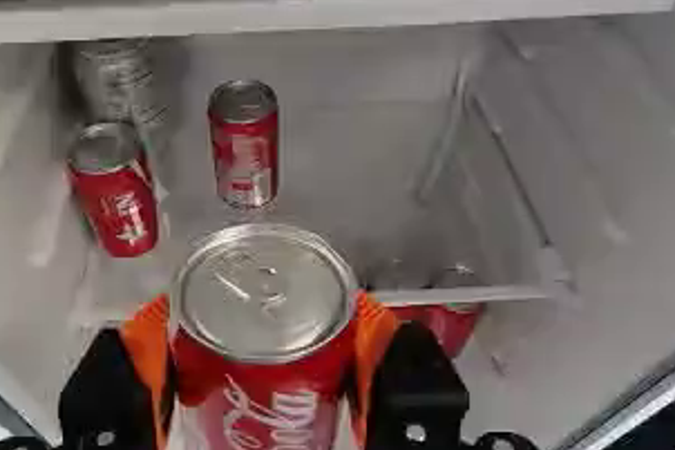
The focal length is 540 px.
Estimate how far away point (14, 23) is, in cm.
24.1
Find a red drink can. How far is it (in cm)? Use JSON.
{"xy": [110, 173], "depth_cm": 38.7}
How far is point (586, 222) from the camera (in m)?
0.38
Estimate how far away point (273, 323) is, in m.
0.16
